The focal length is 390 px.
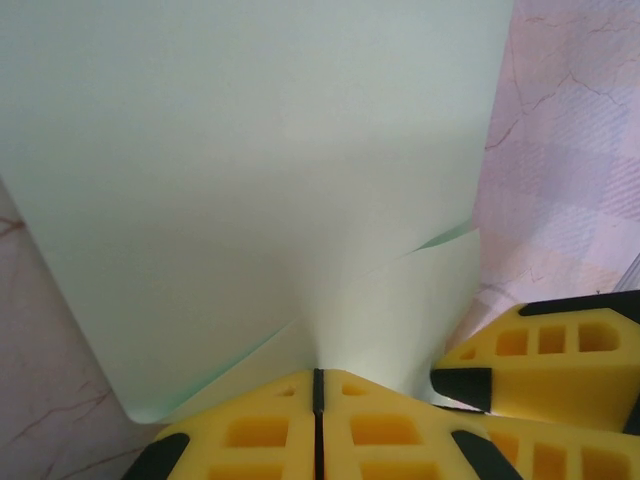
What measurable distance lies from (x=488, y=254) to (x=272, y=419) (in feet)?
0.350

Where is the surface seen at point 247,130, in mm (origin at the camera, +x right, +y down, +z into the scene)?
(-10, -17, 61)

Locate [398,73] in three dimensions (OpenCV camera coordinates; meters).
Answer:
(0.017, -0.034, 0.080)

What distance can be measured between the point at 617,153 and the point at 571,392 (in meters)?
0.180

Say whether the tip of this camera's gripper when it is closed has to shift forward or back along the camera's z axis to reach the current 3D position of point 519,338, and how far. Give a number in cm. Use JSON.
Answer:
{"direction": "forward", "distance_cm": 3.7}

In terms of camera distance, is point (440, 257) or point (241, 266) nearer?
point (241, 266)

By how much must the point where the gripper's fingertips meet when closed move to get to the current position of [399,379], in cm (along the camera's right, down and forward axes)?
(2.6, 0.9, 3.1)

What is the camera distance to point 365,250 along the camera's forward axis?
0.300ft

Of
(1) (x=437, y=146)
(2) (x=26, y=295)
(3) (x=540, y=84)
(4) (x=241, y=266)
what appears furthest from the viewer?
(3) (x=540, y=84)

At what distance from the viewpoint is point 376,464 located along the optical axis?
0.056 metres

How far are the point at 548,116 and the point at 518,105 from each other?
2.8cm

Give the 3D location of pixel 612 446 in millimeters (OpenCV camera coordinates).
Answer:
(67, 46, 88)

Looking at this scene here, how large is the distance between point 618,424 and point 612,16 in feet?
0.485

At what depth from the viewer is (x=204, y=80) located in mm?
54

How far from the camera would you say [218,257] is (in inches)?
2.55

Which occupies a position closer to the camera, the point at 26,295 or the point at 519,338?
the point at 26,295

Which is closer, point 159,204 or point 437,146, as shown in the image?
point 159,204

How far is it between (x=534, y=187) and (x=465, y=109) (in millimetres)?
72

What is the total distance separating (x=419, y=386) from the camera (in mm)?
136

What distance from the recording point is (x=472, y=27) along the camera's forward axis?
0.301ft

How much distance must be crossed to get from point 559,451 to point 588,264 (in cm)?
22.8

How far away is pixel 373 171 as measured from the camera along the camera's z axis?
0.277ft

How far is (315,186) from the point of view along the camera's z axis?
7.4 cm

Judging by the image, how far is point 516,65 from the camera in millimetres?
112

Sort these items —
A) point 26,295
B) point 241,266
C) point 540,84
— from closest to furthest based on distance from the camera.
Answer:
point 26,295, point 241,266, point 540,84

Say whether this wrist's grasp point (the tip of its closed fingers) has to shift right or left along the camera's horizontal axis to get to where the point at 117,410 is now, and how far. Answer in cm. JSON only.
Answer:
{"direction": "left", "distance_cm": 3.2}

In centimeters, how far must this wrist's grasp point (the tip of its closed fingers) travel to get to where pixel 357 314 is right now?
2.0
